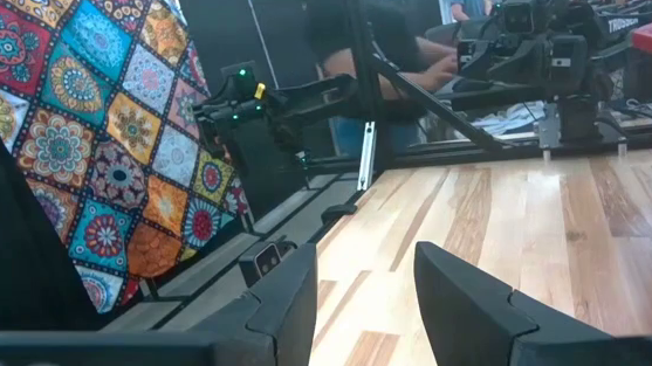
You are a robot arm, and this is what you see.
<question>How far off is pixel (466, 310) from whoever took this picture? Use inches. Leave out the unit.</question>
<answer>2.9</answer>
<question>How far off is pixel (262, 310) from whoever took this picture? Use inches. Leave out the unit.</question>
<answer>2.6</answer>
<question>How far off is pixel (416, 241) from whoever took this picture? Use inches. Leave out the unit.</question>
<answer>19.9</answer>
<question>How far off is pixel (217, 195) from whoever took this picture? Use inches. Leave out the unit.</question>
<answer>103.2</answer>
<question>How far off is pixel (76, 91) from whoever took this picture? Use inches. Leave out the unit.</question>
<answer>75.3</answer>
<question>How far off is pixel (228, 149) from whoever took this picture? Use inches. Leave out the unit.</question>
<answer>34.3</answer>
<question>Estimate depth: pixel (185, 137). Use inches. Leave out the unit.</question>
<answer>96.4</answer>
